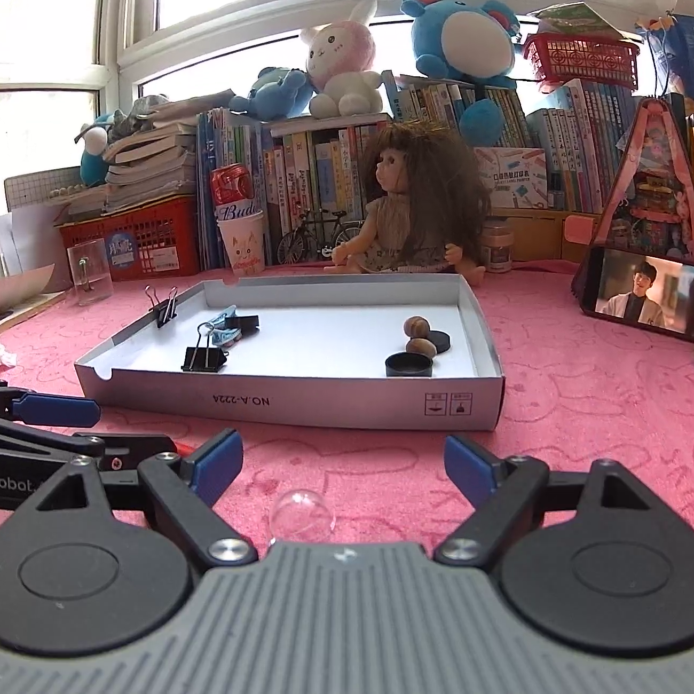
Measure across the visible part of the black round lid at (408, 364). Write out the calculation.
Actual span ≈ 3.4 cm
Edge pixels: (385, 364), (432, 364)
Span in the image = 432 - 385 = 47 px
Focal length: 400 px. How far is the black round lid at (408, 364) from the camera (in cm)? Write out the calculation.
Depth = focal length × actual span / span in the image = 400 × 3.4 / 47 = 28.9 cm
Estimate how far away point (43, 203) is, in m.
0.655
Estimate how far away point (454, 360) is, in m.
0.297
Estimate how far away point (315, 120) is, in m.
0.601
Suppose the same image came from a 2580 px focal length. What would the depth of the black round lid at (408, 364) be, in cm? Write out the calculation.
Depth = focal length × actual span / span in the image = 2580 × 3.4 / 47 = 186.6 cm
